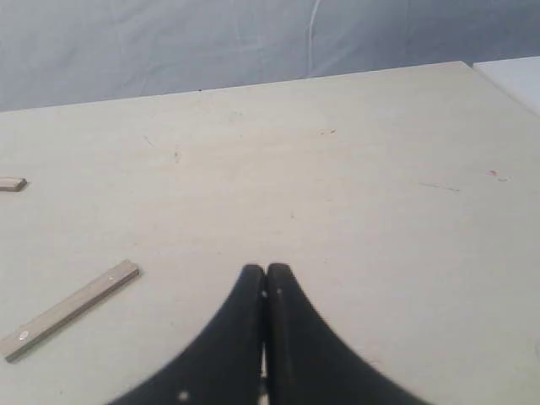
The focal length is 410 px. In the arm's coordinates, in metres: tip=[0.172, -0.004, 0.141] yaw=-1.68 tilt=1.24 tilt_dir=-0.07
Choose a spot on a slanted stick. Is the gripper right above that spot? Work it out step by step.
Slanted stick: pixel (71, 309)
Spot straight below the gripper: below the image
Error right in the image ≈ -0.169 m
Error up in the image ≈ 0.119 m
Image right, in the arm's axes = (cos(yaw), sin(yaw)) = (cos(-1.68), sin(-1.68)) = (-0.109, -0.994)
Image up, in the arm's axes = (-sin(yaw), cos(yaw)) = (0.994, -0.109)
Move = error right × image right + error up × image up = -0.169 × (-0.109, -0.994) + 0.119 × (0.994, -0.109) = (0.137, 0.155) m
New position = tip + move = (0.172, -0.004) + (0.137, 0.155) = (0.309, 0.151) m
Distance to move = √(0.137² + 0.155²) = 0.207 m
Lined up (within 0.02 m)? 0.207 ≥ 0.02, so no
